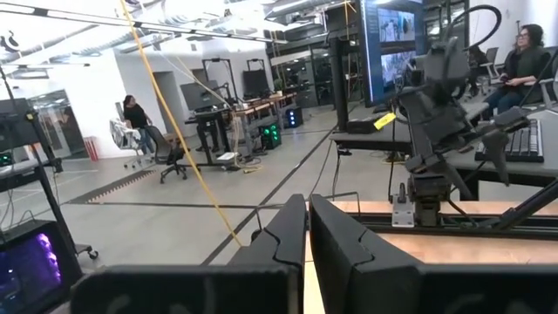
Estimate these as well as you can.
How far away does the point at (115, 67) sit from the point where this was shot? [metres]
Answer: 5.82 meters
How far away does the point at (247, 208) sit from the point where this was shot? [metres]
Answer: 3.31 meters
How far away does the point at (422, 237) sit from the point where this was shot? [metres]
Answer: 0.67 meters
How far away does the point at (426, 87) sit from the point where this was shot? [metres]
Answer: 0.46 meters
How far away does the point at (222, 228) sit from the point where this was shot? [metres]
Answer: 2.93 meters
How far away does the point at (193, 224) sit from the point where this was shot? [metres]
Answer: 3.13 meters
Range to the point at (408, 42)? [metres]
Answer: 1.32 meters
